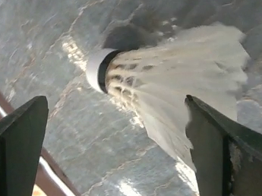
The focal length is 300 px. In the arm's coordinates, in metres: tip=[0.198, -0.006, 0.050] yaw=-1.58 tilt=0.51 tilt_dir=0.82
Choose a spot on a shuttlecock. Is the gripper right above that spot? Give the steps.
Shuttlecock: at (174, 79)
Where the gripper would land: (121, 93)
Gap right in the picture ≈ 0.026 m
Gap up in the picture ≈ 0.013 m
Picture right, in the arm's axes = (cos(yaw), sin(yaw)) = (cos(-1.58), sin(-1.58)) = (-0.009, -1.000)
Picture up, in the arm's axes = (-sin(yaw), cos(yaw)) = (1.000, -0.009)
Move = gap right × picture right + gap up × picture up = 0.026 × (-0.009, -1.000) + 0.013 × (1.000, -0.009) = (0.013, -0.026) m
New position = tip + move = (0.198, -0.006) + (0.013, -0.026) = (0.211, -0.032) m
Distance to move = √(0.013² + (-0.026)²) = 0.029 m
Lined up (within 0.02 m)? 0.029 ≥ 0.02, so no
